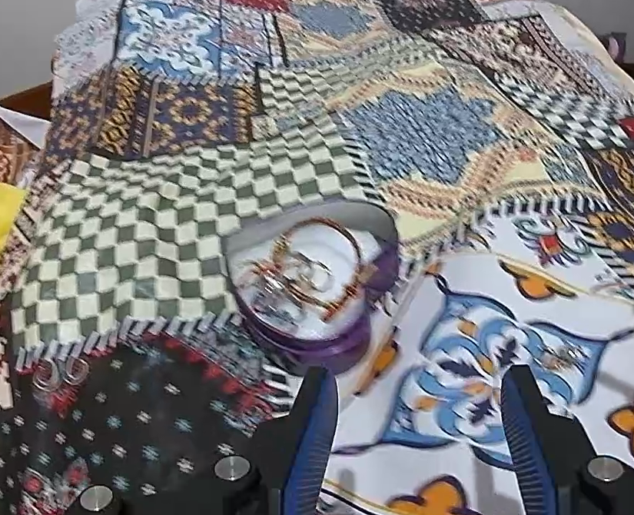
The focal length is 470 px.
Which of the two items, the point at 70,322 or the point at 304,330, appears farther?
the point at 70,322

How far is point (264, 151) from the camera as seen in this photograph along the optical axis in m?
0.380

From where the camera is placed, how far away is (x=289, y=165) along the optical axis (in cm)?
34.7

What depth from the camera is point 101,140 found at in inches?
15.29

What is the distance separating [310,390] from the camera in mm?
110

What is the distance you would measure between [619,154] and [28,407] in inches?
19.07

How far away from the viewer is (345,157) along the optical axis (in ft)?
1.129

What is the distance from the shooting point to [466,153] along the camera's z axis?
0.333 meters

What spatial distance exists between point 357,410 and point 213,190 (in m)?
0.199

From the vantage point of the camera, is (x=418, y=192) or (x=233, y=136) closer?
(x=418, y=192)

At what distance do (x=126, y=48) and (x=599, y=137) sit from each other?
19.34 inches

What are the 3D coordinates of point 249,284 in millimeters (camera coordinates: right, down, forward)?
(-37, 14, 255)

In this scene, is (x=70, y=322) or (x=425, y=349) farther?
(x=70, y=322)

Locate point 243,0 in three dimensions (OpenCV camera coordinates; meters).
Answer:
(-0.127, -0.375, 0.625)

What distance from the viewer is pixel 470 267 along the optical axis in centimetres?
24.2

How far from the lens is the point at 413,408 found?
0.622 ft

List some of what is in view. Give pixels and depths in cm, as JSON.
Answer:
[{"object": "bedspread", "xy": [497, 165], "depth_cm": 31.0}, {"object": "purple heart-shaped jewelry box", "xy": [317, 288], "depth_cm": 24.7}]

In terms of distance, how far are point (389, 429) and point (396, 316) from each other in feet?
0.246
